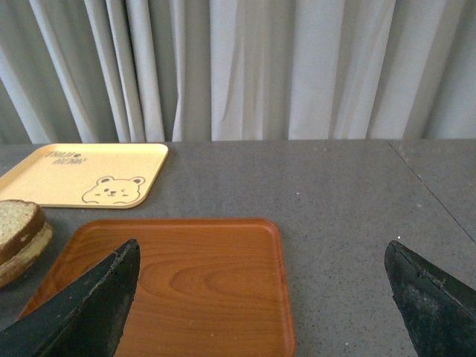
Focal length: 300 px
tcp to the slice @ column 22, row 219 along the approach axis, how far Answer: About 220 mm.
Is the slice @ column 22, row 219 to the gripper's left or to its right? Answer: Left.
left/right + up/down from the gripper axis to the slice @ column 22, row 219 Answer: 281 mm to the left; 156 mm down.
